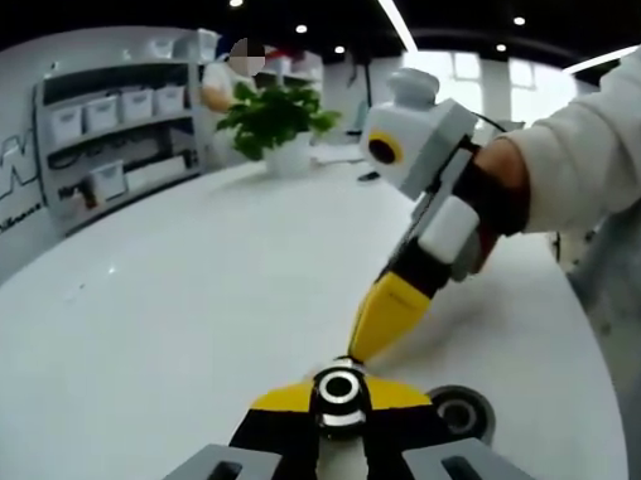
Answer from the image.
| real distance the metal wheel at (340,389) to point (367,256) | 7.2 inches |
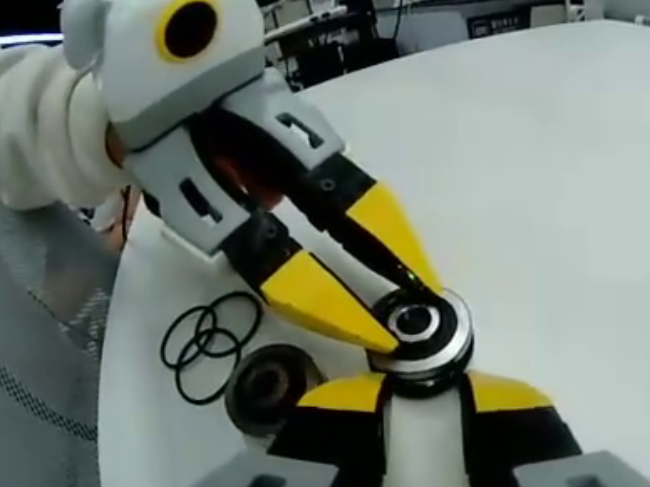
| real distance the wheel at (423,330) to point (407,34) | 97.2 inches |
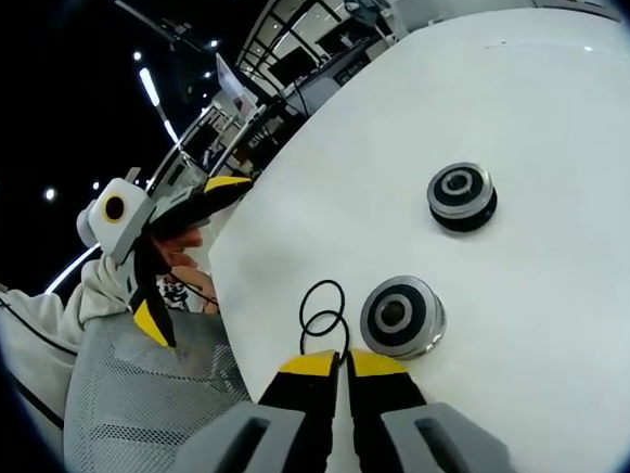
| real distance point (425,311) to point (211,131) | 152.4 inches |
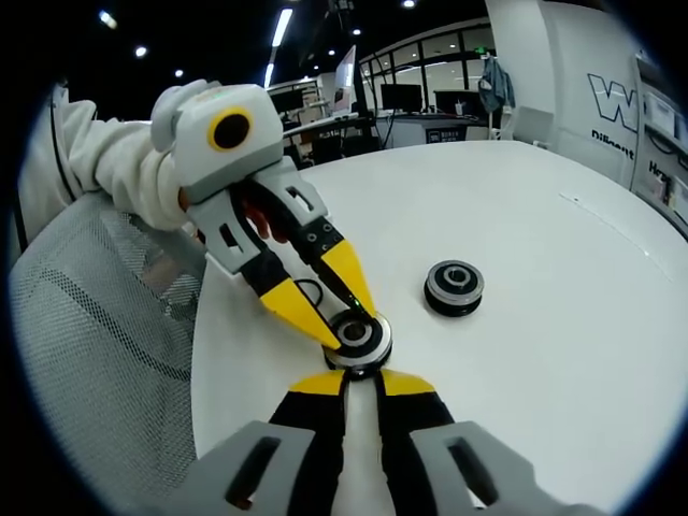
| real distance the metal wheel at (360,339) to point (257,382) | 3.0 inches |
